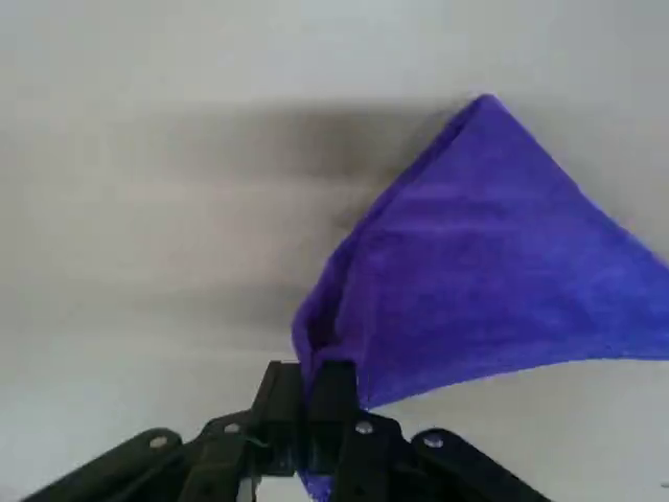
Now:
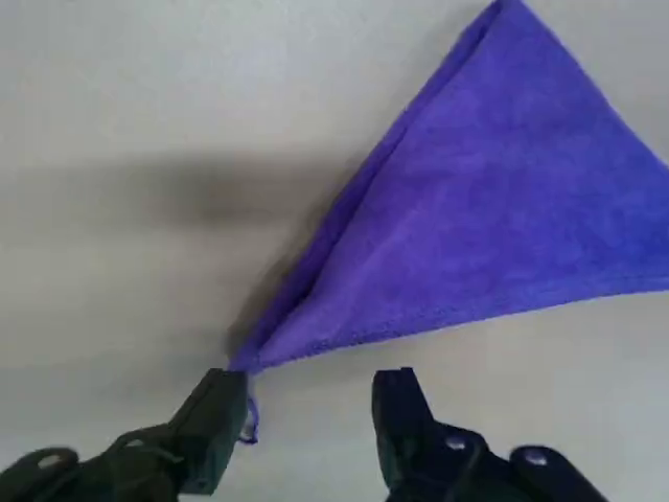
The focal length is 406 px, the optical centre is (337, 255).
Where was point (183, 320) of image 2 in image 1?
[174, 331]
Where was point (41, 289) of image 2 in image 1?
[78, 295]
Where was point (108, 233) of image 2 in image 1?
[122, 265]
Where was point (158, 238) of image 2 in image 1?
[157, 273]
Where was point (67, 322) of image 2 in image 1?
[94, 320]
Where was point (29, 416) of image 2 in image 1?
[70, 377]
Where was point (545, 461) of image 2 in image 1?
on the gripper
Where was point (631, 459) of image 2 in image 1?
out of view
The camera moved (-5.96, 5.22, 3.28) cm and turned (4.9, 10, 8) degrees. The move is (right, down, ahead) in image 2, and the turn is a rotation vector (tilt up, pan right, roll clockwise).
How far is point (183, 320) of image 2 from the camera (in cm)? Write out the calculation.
In image 1: (174, 331)
Lens distortion: small
With the camera's turn undone = (174, 331) rotated by (-4.9, -10, -8) degrees = (96, 406)
Parallax in x = 96 - 183 = -87 px
Pixels from centre = 96 - 337 = -241 px
Depth = (focal length × move right - pixels from centre × move ahead) / parallax = (406 × (-5.96) - (-241) × 3.28) / (-87) = (-2419.76 - (-790.48)) / (-87) = -1629.28 / (-87) = 18.7 cm
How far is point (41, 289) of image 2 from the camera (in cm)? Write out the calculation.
In image 1: (78, 295)
Lens distortion: small
With the camera's turn undone = (78, 295) rotated by (-4.9, -10, -8) degrees = (-29, 386)
Parallax in y = 386 - 289 = 97 px
Pixels from centre = 386 - 255 = 131 px
Depth = (focal length × move down - pixels from centre × move ahead) / parallax = (406 × 5.22 - 131 × 3.28) / 97 = (2119.32 - 429.68) / 97 = 1689.64 / 97 = 17.4 cm
